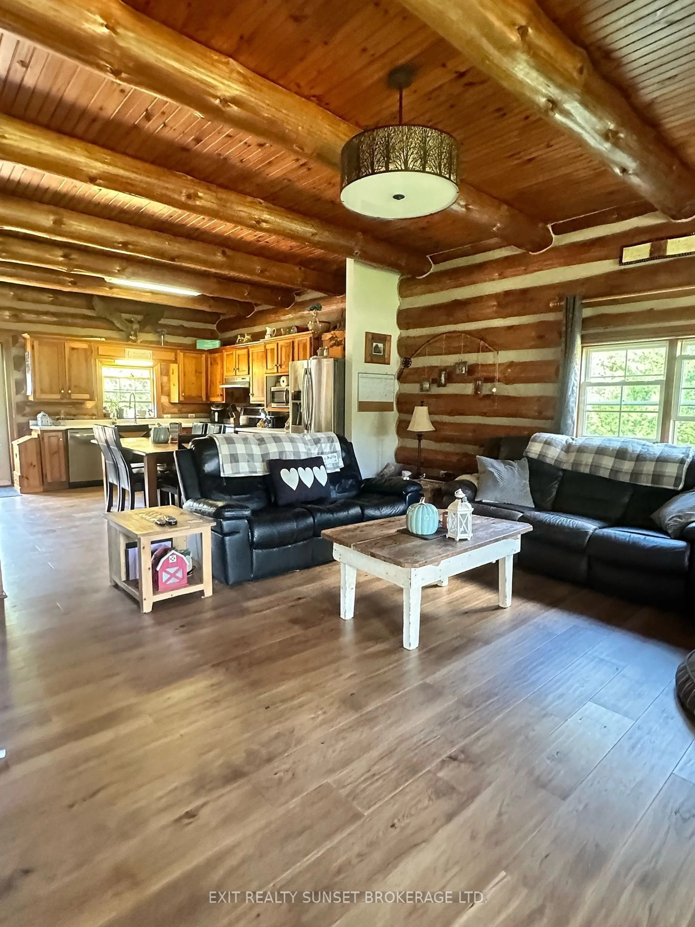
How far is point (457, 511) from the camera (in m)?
2.939
